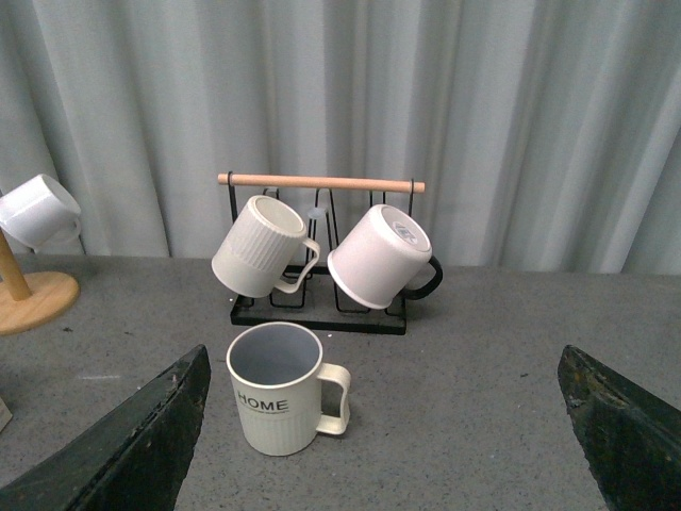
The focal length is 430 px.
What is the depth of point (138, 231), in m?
0.679
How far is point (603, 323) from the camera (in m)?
0.567
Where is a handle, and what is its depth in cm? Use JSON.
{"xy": [332, 373], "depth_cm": 36.6}
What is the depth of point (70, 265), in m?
0.677
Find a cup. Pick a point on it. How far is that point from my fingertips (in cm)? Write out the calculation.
Where the fingertips would meet: pixel (374, 356), depth ≈ 10.0 cm
Cup: pixel (278, 369), depth ≈ 43.6 cm
Forward = object depth − fingertip depth = 43.6 − 10.0 = 33.6 cm
Right of the fingertips ≈ -7.3 cm
Down from the fingertips ≈ 9.0 cm
Total distance = √(forward² + right² + down²) = √(33.6² + (-7.3)² + 9.0²) = 35.5 cm
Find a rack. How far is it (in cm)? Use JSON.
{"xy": [320, 306], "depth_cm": 58.6}
